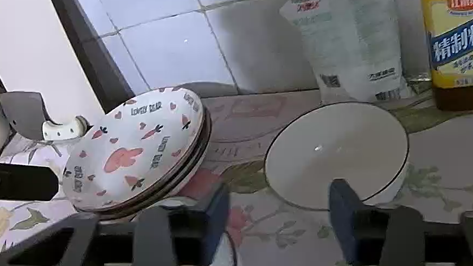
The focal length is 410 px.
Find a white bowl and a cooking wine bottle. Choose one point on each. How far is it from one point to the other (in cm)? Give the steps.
White bowl: pixel (333, 152), depth ≈ 36.7 cm
Cooking wine bottle: pixel (458, 27), depth ≈ 33.5 cm
Gap in the image plane ≈ 15.8 cm
Depth gap = 36.7 - 33.5 = 3.2 cm
Distance = √(gap in the image plane² + depth gap²) = √(15.8² + 3.2²) = 16.1 cm
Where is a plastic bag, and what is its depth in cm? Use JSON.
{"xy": [350, 43], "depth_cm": 40.4}
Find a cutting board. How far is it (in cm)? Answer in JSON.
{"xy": [24, 16], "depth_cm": 53.0}
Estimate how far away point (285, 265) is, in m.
0.323
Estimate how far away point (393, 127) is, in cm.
33.1
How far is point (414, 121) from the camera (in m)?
0.403
